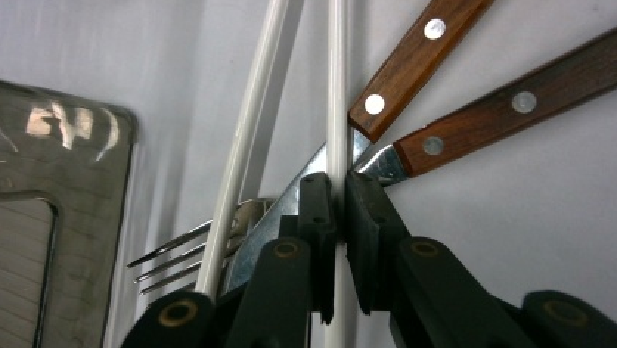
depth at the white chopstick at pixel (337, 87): 104 mm
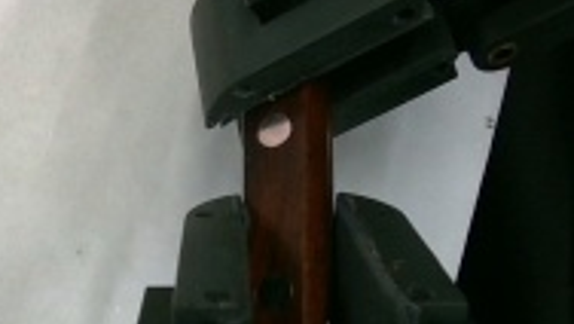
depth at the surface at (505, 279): 178 mm
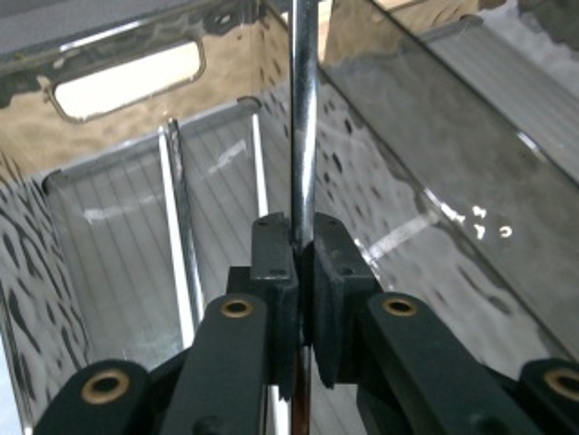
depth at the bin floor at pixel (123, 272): 203 mm
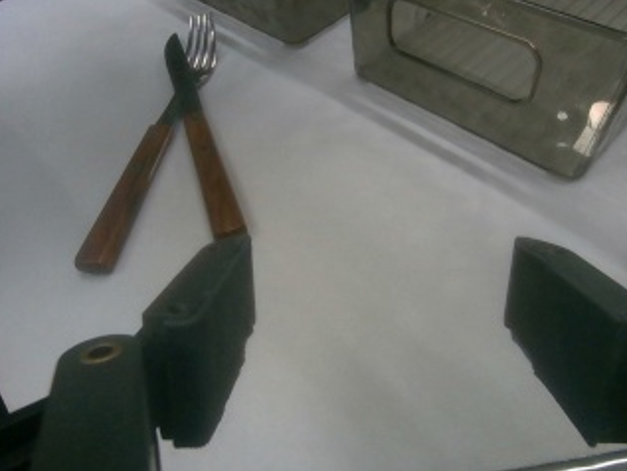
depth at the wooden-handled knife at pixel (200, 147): 240 mm
